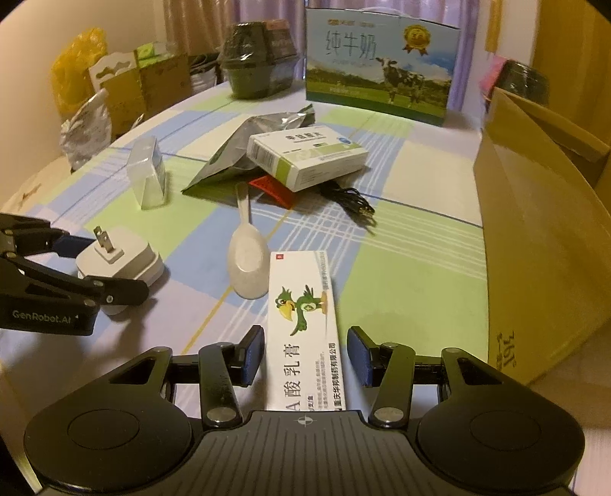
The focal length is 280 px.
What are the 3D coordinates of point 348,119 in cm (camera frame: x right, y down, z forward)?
(7.7, -24.7, 44.4)

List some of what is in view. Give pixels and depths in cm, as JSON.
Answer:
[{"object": "light ointment carton", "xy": [306, 324], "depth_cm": 13.8}]

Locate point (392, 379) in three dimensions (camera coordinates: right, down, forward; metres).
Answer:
(0.025, 0.032, 0.073)

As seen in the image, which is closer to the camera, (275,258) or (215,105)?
(275,258)

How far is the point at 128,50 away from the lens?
118.3 centimetres

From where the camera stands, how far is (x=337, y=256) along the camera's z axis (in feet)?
0.763

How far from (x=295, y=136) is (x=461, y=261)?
0.679 ft

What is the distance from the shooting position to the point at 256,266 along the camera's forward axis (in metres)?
0.204

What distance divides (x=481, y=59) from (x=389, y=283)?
1.179 m

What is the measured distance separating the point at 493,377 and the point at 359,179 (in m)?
0.278

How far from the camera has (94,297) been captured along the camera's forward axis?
0.434 ft

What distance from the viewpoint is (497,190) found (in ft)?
0.728

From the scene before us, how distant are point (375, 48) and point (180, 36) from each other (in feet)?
5.618

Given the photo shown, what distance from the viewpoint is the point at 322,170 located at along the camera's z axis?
0.263 metres

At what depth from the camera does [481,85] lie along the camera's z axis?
404mm

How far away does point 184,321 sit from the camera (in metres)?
0.187

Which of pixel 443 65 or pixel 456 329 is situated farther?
pixel 443 65

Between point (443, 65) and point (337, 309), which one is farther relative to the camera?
point (443, 65)
